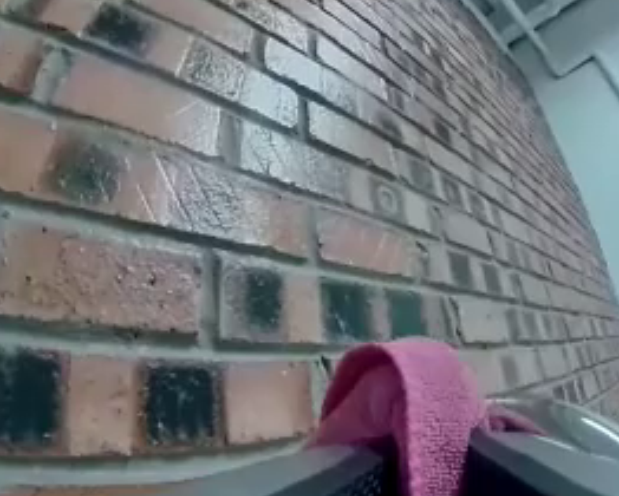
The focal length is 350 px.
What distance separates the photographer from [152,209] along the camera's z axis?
21.6cm

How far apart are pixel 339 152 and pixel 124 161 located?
7.43 inches

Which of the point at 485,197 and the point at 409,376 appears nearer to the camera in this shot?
the point at 409,376

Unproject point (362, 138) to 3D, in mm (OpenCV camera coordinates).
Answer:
(53, -117, 369)

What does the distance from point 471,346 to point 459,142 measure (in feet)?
1.153

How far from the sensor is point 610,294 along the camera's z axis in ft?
3.041

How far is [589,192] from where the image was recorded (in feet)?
3.837

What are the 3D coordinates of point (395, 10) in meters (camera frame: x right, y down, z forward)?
(0.139, -0.461, 0.606)

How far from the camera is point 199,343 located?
201mm

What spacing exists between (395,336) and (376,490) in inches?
8.29

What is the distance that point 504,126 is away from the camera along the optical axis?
0.772 metres

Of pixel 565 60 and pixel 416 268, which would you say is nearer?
pixel 416 268

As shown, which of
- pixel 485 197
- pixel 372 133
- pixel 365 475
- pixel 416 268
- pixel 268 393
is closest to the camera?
pixel 365 475

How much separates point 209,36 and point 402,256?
0.264 meters

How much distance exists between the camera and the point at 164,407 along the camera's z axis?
177mm

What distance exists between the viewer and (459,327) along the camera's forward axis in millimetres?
343

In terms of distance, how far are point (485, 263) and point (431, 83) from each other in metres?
0.340

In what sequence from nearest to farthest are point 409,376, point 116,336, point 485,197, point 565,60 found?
point 409,376 → point 116,336 → point 485,197 → point 565,60

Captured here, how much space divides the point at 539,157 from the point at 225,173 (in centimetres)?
104.1

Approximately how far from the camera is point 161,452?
167mm

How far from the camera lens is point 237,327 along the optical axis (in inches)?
8.56

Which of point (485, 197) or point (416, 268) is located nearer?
point (416, 268)

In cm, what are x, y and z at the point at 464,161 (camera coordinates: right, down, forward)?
(23.8, -14.1, 51.8)
